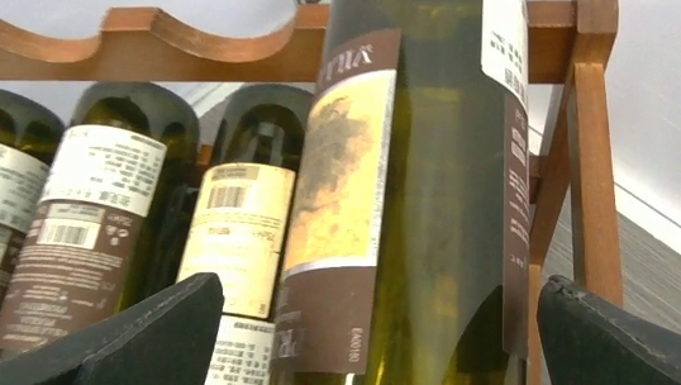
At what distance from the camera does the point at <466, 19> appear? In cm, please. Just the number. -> 16.6
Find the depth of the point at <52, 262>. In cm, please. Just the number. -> 28.6
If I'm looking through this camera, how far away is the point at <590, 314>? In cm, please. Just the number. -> 10.7
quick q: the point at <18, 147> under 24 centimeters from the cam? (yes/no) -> No.
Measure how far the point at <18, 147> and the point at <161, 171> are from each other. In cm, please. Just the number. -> 9.8
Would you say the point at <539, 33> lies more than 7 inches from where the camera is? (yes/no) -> Yes.
